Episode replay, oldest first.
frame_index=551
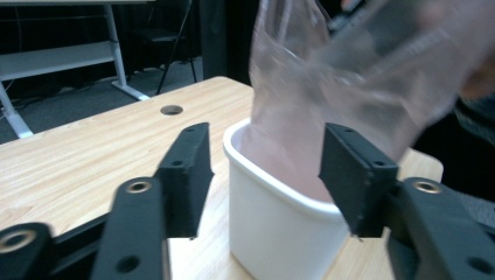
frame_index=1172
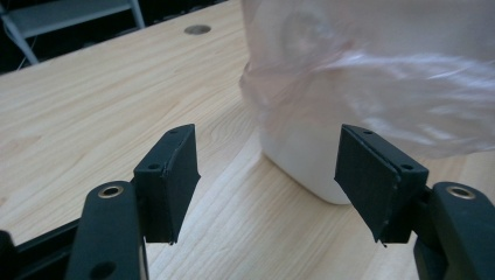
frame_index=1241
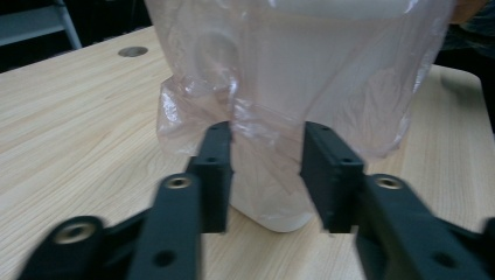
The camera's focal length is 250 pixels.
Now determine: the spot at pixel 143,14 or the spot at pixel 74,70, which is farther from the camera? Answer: The spot at pixel 143,14.
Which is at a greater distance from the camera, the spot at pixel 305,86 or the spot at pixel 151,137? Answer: The spot at pixel 151,137.
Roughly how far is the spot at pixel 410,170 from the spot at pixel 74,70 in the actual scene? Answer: ~45.4 cm.
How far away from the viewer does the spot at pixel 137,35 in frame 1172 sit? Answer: ~44.9 cm.
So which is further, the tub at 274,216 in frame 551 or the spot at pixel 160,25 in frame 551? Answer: The spot at pixel 160,25 in frame 551.
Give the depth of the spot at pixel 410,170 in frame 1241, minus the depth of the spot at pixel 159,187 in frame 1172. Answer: 16.4 cm.
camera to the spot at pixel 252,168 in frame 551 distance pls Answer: ~18.7 cm.
